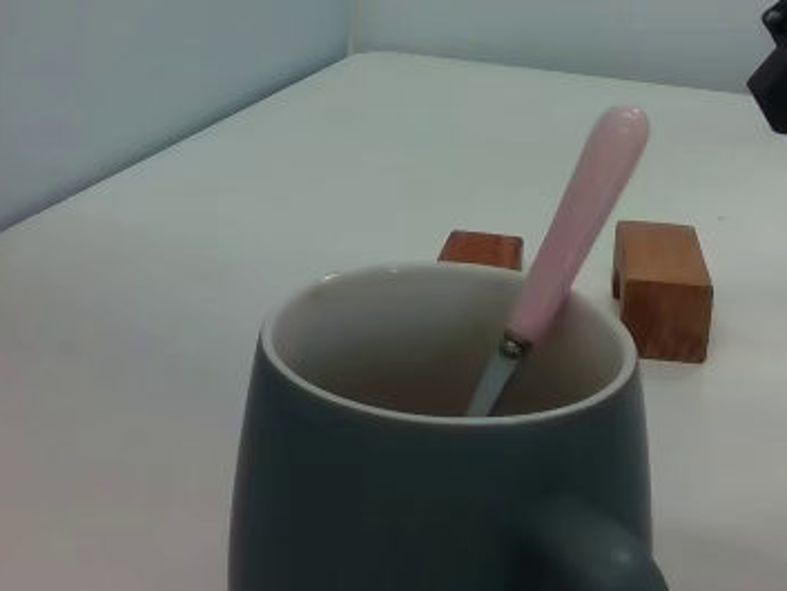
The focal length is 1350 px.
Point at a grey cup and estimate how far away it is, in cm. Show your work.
Location: (426, 522)
Edge pixels: (239, 470), (647, 470)
Apparent span = 647 - 239 = 408 px
Real span ~ 8.3 cm
Depth = focal length * real span / apparent span = 1350 * 8.3 / 408 = 27.5 cm
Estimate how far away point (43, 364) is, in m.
0.461
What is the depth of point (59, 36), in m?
0.591
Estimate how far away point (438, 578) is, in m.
0.255
